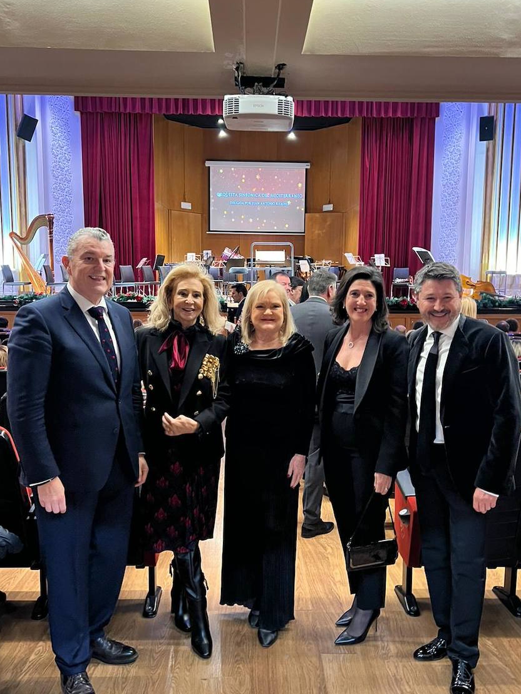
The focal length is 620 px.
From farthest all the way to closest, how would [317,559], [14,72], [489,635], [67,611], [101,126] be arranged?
[101,126] > [14,72] > [317,559] > [489,635] > [67,611]

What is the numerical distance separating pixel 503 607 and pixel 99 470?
1.97m

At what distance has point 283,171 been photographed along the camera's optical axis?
17651 millimetres

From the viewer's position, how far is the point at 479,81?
4026 millimetres

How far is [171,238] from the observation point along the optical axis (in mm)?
17023

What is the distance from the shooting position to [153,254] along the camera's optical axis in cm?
1635

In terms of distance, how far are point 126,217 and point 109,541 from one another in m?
14.8

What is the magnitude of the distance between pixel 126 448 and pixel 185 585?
0.70 meters

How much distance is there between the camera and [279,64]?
396cm

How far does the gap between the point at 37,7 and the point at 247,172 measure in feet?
47.9

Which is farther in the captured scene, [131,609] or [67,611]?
[131,609]

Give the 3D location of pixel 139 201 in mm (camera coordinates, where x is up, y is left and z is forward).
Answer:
(3733, 3109, 16263)

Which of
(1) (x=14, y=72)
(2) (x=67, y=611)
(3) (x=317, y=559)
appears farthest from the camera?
(1) (x=14, y=72)

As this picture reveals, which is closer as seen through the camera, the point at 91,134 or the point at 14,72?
the point at 14,72

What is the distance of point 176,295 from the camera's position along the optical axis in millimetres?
2420

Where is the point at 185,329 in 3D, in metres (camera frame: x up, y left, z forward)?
(0.07, 0.29, 2.45)

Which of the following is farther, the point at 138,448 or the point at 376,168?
the point at 376,168

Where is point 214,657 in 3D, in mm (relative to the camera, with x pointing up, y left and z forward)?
(-1246, 185, 2453)

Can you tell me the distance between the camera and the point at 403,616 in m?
2.76

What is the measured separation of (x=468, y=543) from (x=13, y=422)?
1.66 meters

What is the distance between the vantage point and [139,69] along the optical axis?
3950 mm

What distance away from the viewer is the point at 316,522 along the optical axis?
150 inches

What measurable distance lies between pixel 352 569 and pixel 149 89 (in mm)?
3439
